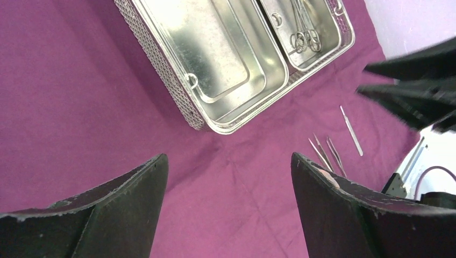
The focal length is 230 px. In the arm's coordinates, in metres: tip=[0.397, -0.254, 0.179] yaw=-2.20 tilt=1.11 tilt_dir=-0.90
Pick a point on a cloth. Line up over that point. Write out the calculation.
Cloth: pixel (92, 118)
Spot straight below the gripper: (166, 162)
Gap right in the picture ≈ -0.084 m
Gap up in the picture ≈ 0.048 m
Picture right, in the arm's axes = (cos(yaw), sin(yaw)) = (cos(-2.20), sin(-2.20)) = (-0.589, -0.808)
Picture up, in the arm's axes = (-sin(yaw), cos(yaw)) = (0.808, -0.589)
Move = gap right * picture right + gap up * picture up = -0.084 * (-0.589, -0.808) + 0.048 * (0.808, -0.589) = (0.088, 0.040) m
Goal = tip + move = (0.397, -0.254) + (0.088, 0.040) = (0.485, -0.214) m
Distance to move = sqrt(0.088^2 + 0.040^2) = 0.097 m
Lined up already (within 0.02 m)? 0.097 >= 0.02, so no
